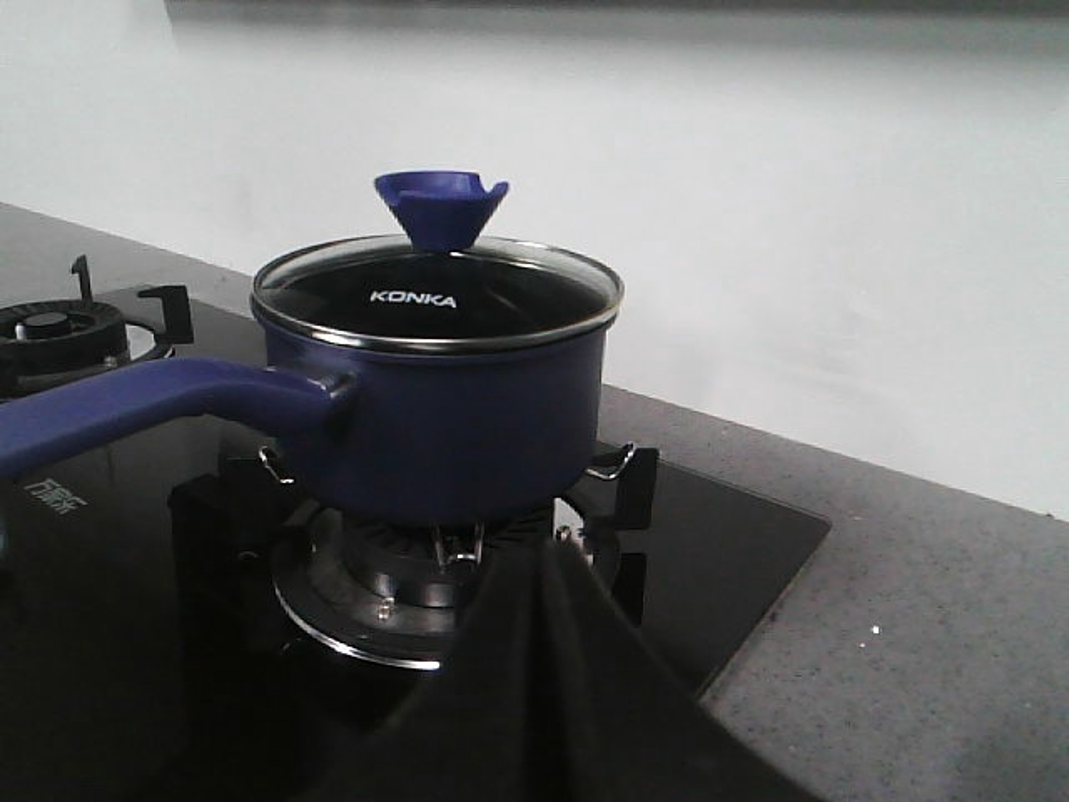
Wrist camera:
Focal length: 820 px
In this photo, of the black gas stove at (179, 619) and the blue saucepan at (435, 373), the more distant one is the black gas stove.
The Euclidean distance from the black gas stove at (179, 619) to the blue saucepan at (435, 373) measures 18.0 cm.
